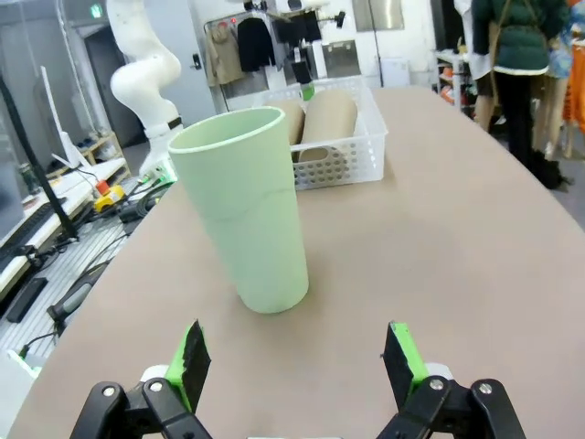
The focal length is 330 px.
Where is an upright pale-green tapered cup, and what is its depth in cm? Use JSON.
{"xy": [248, 210], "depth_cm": 21.8}
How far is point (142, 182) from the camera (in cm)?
89.9
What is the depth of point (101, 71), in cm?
377.2
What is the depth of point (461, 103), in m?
2.502
